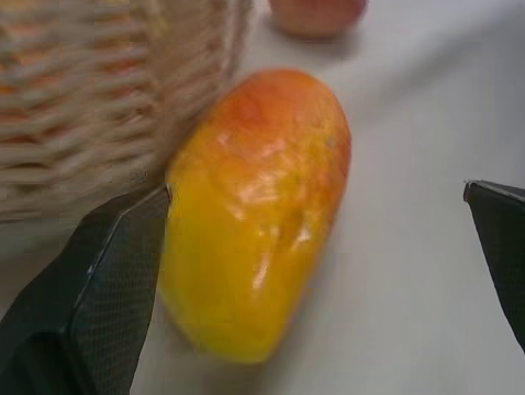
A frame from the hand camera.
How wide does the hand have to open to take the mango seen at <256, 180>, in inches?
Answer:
The mango seen at <256, 180>: about 2.0 inches.
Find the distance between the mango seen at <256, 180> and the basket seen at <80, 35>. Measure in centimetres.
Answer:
Roughly 5.9 centimetres.
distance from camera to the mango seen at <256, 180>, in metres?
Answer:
Its depth is about 0.124 metres.
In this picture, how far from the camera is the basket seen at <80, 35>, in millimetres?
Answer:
107 millimetres, roughly.
